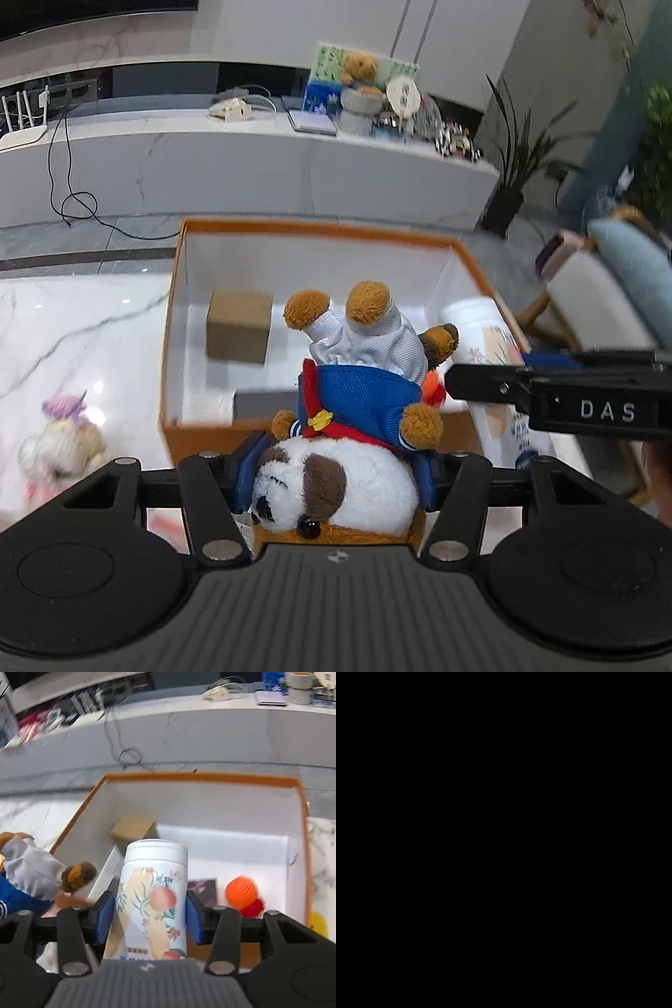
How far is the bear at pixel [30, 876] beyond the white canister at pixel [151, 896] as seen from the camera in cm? 10.7
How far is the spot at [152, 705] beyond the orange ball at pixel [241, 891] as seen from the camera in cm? 101.7
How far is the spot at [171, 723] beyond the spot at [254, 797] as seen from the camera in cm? 87.4
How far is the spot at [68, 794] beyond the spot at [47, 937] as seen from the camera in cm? 117.0
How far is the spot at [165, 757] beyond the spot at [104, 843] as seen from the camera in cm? 98.8
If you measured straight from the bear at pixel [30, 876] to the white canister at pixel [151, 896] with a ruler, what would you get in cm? 16.9
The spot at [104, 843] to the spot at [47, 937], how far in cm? 33.5
